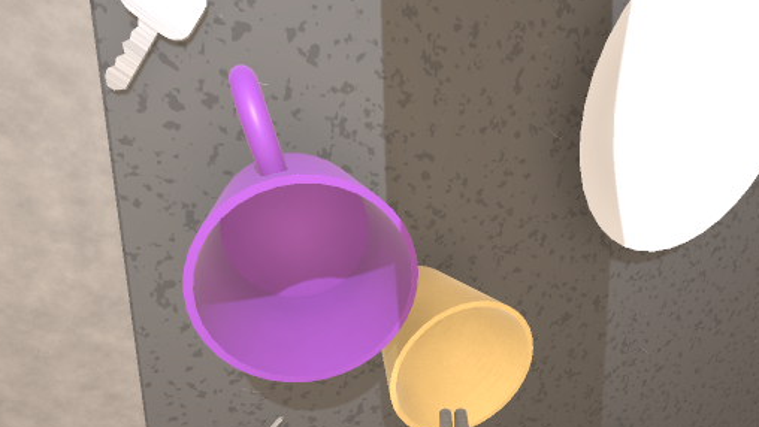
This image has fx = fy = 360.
Advance the TCP 21 cm along its approach direction: would it remain short of the key @ <154, 8>? -> no
Quick one: gripper-relative move to the mug @ <296, 262>, all three components? Measure in centimetres. Roughly is fine. Reply in plain English. -> Shift 8 cm left, 1 cm up and 10 cm forward.
Where is the plate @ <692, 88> left-right relative to the gripper fingers, and how far? Measure in centimetres. Roughly is fine. Reply in plain English. -> Maybe 19 cm right.
how far is the cup @ <454, 354> in front of gripper along the direction its pointing
Measure in centimetres. Roughly is fine. Reply in plain English. -> About 10 cm, forward only.
Robot, how far are your fingertips from the surface at <711, 247>? Measure in centimetres. Roughly is fine. Reply in plain English. -> It's 36 cm.
Estimate how far the key @ <154, 8> sits to the left or right of the gripper tips. Measure in centimetres. Roughly is fine. Reply in plain English. -> Best guess: 12 cm left.
how far in front of the tool tip is the plate, along the approach
Measure in centimetres. Roughly is fine. Reply in plain English. -> I'd say 21 cm.
How far should the fingers shift up or down, in the wrist frame, to be in line with the plate? Measure in centimetres. Roughly is fine. Reply in plain English. -> 10 cm up.
